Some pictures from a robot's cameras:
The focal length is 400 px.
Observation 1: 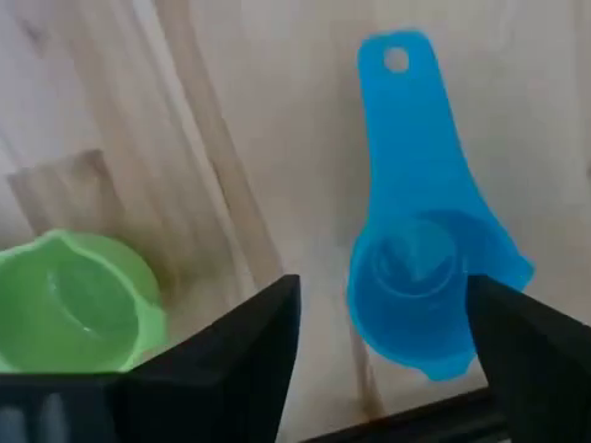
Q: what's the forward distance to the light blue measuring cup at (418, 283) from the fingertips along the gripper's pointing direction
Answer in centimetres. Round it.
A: Close to 6 cm.
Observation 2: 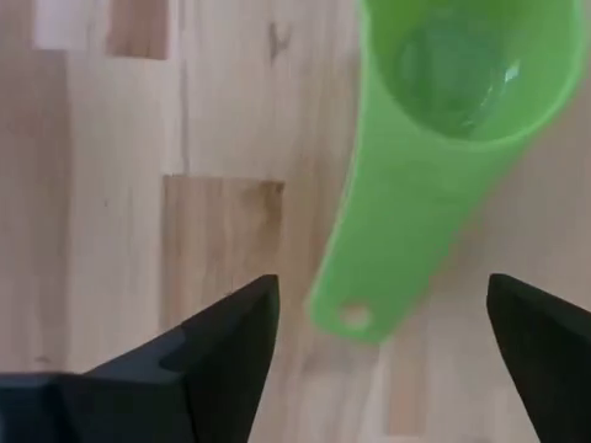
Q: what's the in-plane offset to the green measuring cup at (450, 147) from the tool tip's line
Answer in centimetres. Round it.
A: 2 cm right and 4 cm up, roughly.
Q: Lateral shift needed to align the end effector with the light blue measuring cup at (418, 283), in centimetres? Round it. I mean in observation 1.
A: Around 2 cm right.
